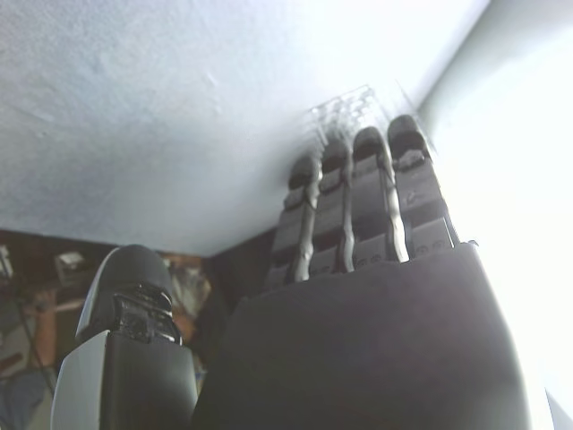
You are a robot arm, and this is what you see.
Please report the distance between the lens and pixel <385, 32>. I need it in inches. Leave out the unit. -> 11.8
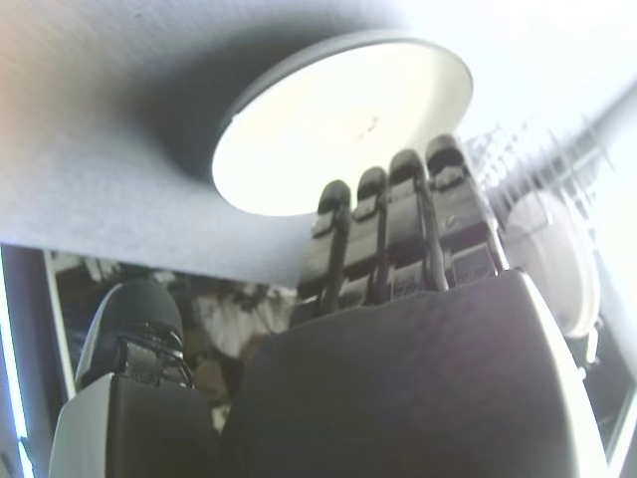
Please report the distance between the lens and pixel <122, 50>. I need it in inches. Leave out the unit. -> 5.3
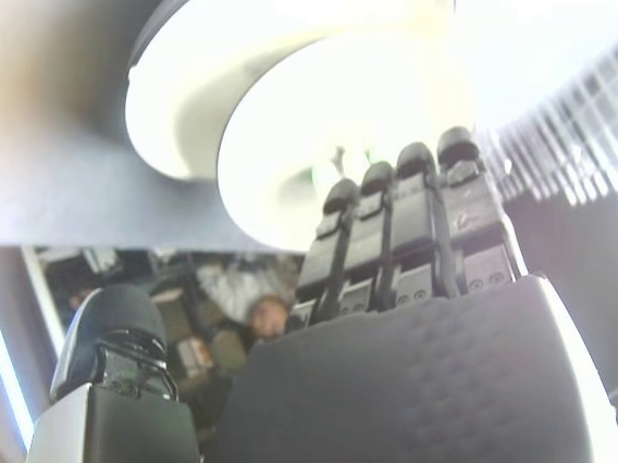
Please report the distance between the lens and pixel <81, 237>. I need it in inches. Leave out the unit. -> 12.4
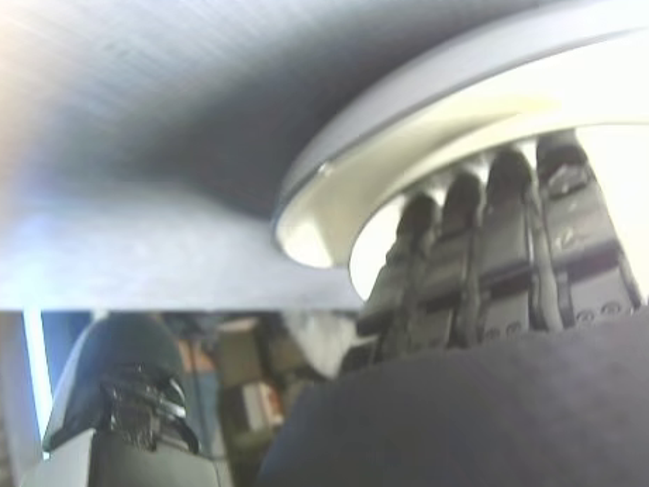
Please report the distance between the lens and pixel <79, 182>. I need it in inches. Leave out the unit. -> 5.7
